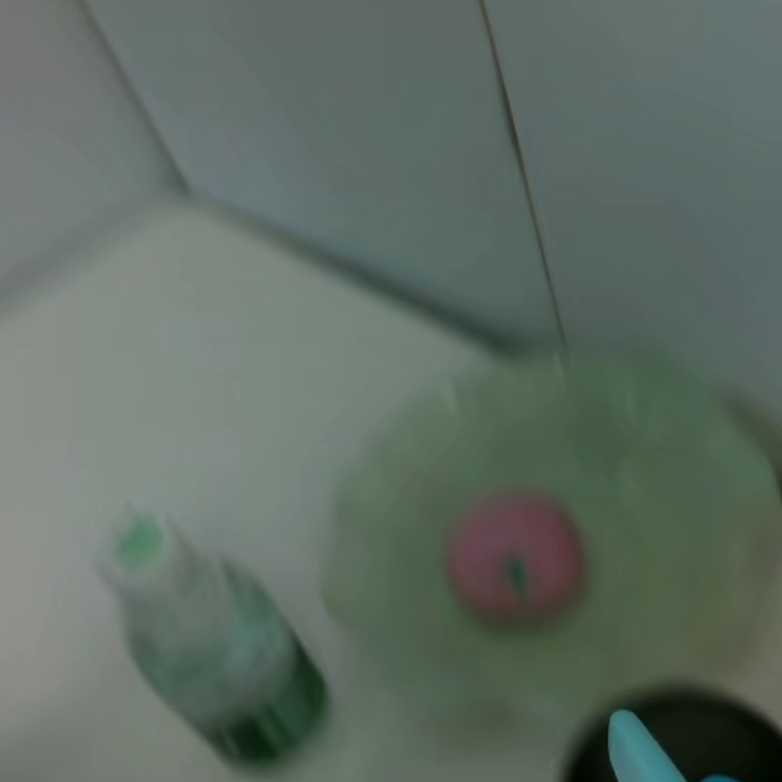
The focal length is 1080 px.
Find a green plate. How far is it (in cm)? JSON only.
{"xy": [651, 486], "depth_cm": 56.6}
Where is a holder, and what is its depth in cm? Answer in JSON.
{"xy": [768, 775], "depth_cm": 36.8}
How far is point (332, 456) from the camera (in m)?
0.654
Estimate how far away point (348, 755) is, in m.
0.514
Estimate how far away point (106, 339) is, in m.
0.792
